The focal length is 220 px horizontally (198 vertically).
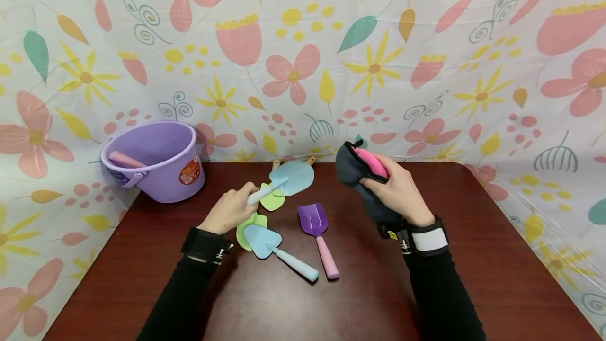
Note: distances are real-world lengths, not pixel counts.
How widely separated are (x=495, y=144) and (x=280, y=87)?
612 millimetres

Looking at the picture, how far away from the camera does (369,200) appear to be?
1.382ft

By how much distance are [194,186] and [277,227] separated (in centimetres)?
26.4

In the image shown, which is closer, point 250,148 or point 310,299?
point 310,299

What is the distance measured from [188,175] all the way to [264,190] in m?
0.237

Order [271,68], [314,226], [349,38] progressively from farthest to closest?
[314,226] > [271,68] > [349,38]

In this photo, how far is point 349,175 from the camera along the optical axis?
429mm

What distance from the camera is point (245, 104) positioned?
0.553 metres

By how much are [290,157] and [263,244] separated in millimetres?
324

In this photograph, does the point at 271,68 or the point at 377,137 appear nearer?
the point at 271,68

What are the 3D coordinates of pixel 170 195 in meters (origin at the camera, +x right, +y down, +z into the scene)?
(-0.321, 0.072, 0.578)

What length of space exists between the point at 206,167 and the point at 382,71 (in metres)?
0.589

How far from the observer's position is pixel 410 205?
36.4 centimetres

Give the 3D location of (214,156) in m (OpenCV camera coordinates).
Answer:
(-0.260, -0.049, 0.723)

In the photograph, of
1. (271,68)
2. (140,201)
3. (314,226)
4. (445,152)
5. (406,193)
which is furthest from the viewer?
(445,152)

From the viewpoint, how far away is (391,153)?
688 millimetres

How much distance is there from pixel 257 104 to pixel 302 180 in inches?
9.99

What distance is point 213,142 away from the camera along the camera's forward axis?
0.668 meters

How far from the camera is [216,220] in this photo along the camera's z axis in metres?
0.415

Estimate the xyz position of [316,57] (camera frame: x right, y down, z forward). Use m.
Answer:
(0.046, -0.266, 0.478)

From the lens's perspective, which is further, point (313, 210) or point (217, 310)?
point (313, 210)

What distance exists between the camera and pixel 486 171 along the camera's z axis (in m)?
0.656

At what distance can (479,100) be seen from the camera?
0.548 metres
